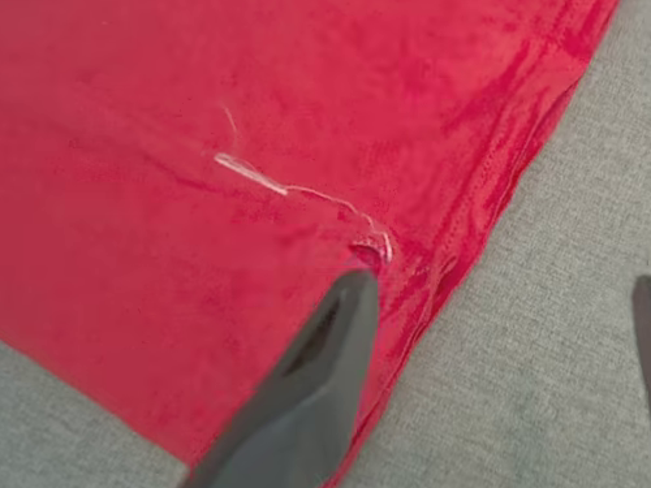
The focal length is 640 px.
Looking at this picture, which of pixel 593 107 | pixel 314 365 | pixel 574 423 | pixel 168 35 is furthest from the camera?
pixel 168 35

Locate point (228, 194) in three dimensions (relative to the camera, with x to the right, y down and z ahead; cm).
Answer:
(-3.2, -1.7, 23.1)

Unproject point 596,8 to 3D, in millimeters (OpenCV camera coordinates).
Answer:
(100, -89, 223)

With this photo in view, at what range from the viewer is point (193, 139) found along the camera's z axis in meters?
0.239

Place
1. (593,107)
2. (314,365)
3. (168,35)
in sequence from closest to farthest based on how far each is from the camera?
(314,365) < (593,107) < (168,35)

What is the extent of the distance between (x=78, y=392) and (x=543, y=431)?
0.493 feet

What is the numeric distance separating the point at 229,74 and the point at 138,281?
0.259 ft

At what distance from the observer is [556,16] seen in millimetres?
227

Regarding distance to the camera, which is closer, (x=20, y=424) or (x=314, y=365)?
(x=314, y=365)

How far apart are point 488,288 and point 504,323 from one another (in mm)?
13

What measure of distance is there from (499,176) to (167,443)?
0.447 feet

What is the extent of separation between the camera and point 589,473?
191 millimetres

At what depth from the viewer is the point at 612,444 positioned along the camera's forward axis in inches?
7.54

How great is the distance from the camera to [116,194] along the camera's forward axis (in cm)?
23.8

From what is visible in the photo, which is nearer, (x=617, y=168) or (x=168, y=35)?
(x=617, y=168)

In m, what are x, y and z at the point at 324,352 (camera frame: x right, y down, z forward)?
(0.000, 0.015, 0.089)

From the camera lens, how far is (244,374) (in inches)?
8.43

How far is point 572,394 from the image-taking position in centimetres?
19.7

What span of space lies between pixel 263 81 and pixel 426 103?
59mm

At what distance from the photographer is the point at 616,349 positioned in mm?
198

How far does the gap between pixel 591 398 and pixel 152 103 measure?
18.3cm

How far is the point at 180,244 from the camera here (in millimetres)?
230

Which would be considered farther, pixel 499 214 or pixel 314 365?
pixel 499 214
